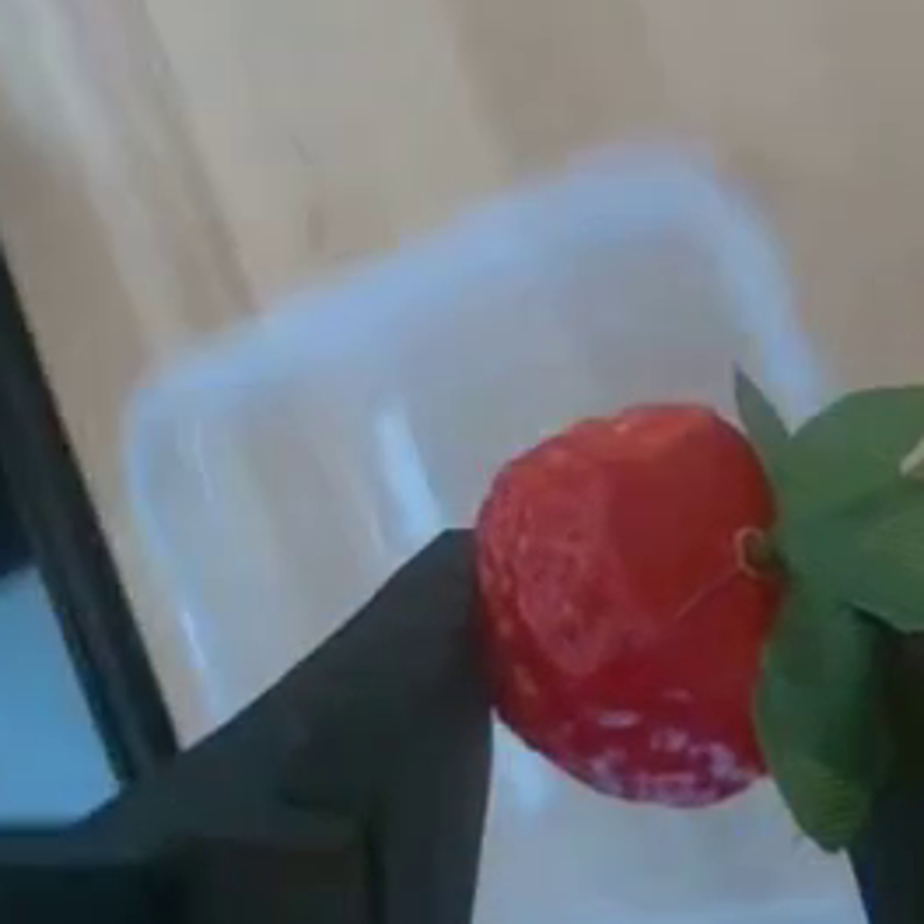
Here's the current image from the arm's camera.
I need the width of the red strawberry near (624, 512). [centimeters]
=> 2.3
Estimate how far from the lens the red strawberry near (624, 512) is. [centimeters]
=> 8.7
